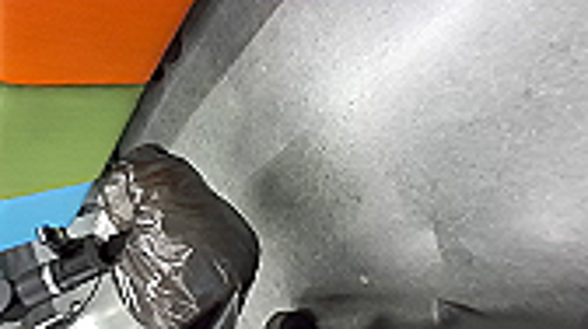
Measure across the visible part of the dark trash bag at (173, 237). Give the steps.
Physical span ≈ 18.6 cm
Edges: (128, 245), (245, 226)
Apparent span = √((245 - 128)² + (245 - 226)²) = 119 px
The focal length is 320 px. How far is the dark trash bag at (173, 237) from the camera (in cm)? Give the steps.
Depth = focal length × physical span / apparent span = 320 × 18.6 / 119 = 50.0 cm
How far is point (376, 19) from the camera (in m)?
0.545
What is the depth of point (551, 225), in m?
0.443
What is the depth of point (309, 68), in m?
0.644
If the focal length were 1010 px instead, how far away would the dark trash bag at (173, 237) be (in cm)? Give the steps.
Depth = focal length × physical span / apparent span = 1010 × 18.6 / 119 = 157.9 cm
